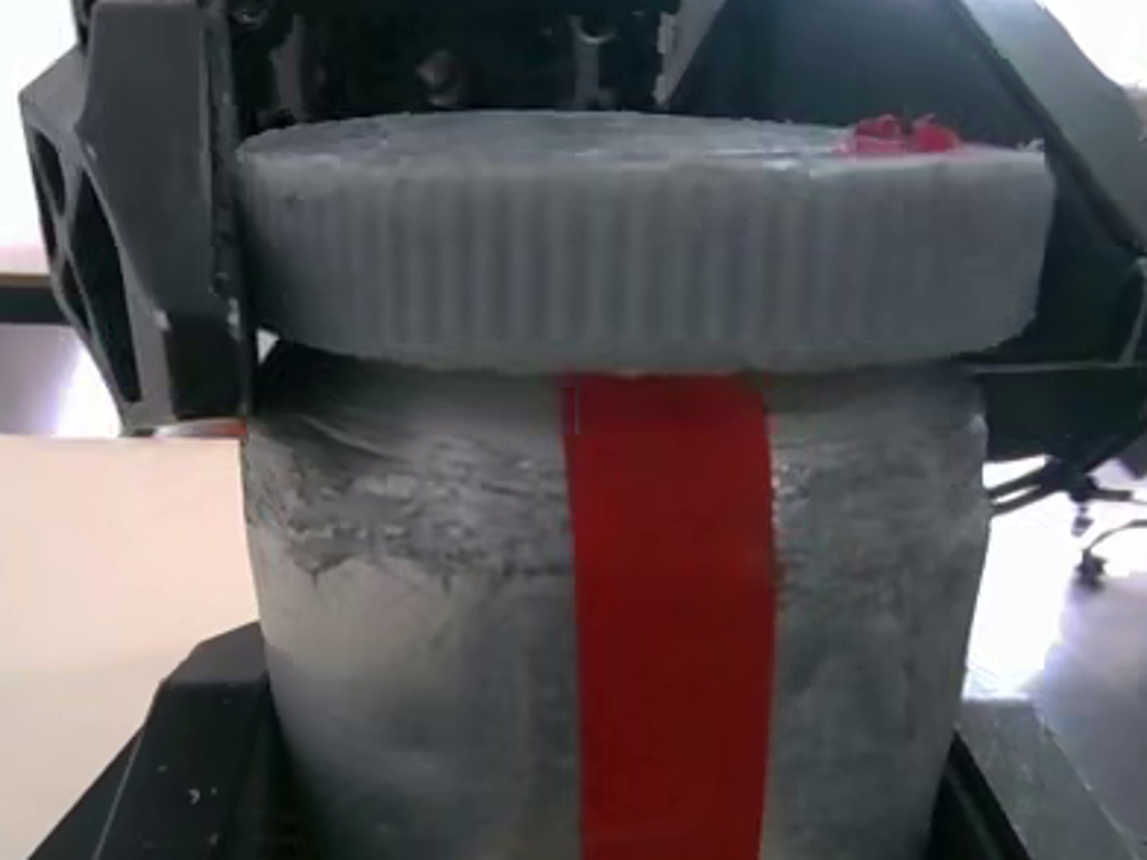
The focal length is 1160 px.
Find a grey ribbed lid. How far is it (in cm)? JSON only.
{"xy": [485, 239], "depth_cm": 5.7}
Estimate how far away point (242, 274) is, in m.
0.07
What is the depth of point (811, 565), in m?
0.06
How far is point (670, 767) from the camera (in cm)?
6.3
